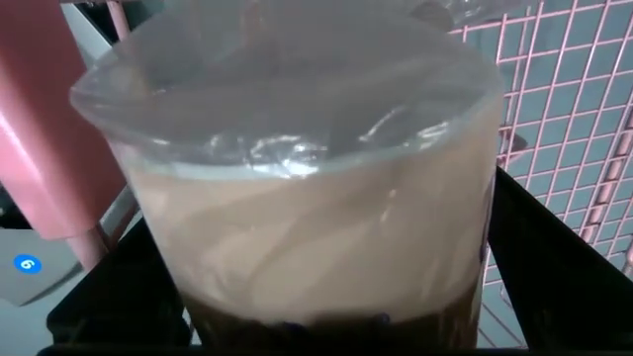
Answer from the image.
**If I drew a straight line from the surface at (64, 258) to the surface at (80, 26), how long would it be?**
My estimate is 46.0 cm.

**If I drew a straight line from the surface at (85, 26) to the surface at (54, 289), how long would it be?**
My estimate is 56.7 cm.

**If I drew a straight line from the surface at (29, 261) to the surface at (42, 271), how long would it be?**
My estimate is 3.1 cm.

